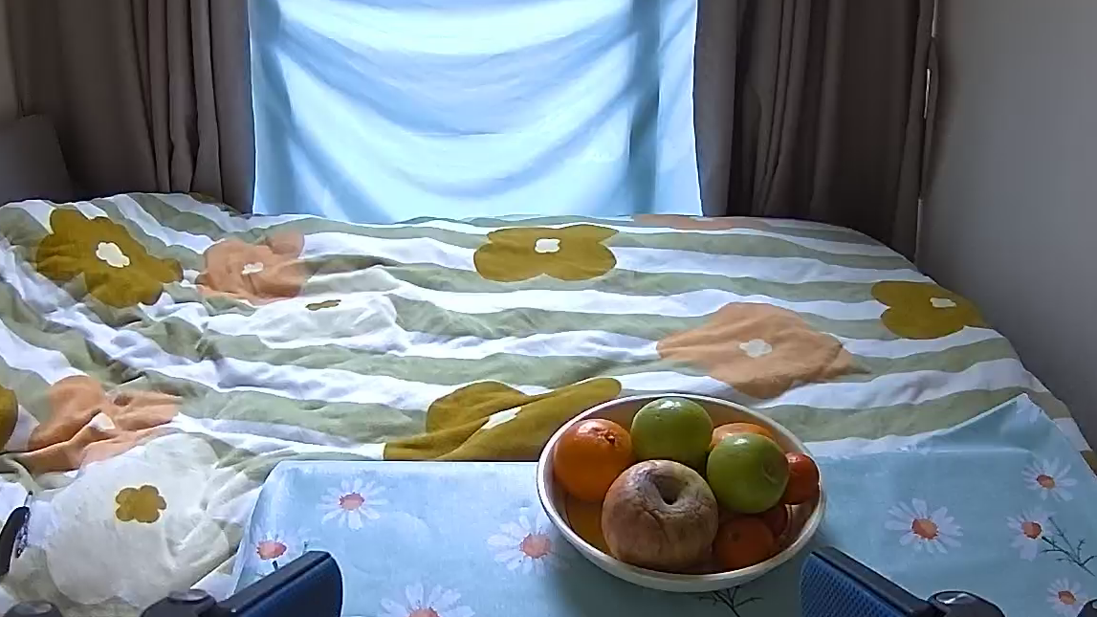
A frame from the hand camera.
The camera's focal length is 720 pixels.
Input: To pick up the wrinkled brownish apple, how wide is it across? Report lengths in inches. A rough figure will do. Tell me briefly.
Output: The wrinkled brownish apple: about 3 in.
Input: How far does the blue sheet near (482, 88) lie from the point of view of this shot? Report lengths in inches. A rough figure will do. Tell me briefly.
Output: Close to 63 in.
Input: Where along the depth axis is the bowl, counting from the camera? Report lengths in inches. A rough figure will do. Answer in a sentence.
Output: It's roughly 18 in from the lens.
